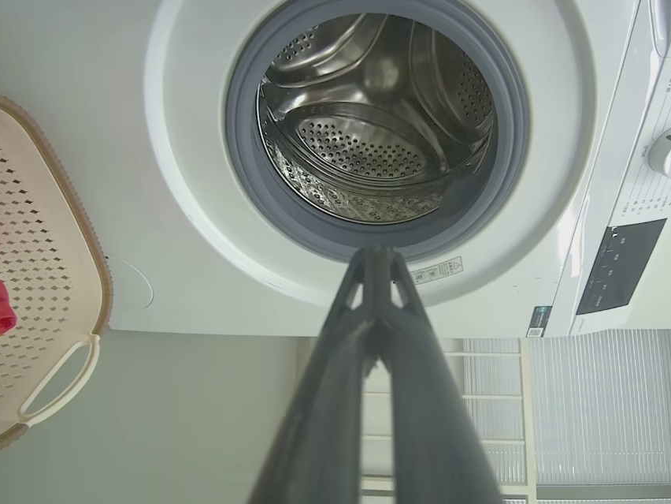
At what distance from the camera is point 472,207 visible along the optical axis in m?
0.47

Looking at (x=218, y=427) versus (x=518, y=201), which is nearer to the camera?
(x=518, y=201)

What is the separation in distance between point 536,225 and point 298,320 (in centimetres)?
37.0

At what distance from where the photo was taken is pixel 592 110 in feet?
1.21

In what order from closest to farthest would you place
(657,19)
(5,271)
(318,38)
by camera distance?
(657,19) < (5,271) < (318,38)

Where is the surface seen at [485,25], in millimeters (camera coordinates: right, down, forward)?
(147, -225, 360)

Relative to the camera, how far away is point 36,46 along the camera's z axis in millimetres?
419

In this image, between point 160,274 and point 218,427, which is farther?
point 218,427

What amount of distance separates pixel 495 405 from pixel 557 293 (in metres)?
1.67

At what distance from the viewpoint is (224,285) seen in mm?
588

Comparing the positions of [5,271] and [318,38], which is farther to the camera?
[318,38]

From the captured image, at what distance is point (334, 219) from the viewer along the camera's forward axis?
1.832 feet

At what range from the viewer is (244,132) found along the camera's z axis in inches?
18.26

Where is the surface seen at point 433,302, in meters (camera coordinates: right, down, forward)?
(0.141, 0.074, 0.556)

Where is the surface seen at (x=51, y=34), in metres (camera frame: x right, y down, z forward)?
(-0.289, -0.222, 0.409)

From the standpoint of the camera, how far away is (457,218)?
0.49 meters

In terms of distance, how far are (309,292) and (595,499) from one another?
6.249 ft

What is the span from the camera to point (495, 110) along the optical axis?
0.42 meters

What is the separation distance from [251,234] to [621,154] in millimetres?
469

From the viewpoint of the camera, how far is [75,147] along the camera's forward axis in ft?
1.59

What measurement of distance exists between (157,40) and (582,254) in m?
0.56

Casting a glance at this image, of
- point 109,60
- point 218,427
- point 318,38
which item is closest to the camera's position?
point 109,60

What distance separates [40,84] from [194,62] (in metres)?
0.17
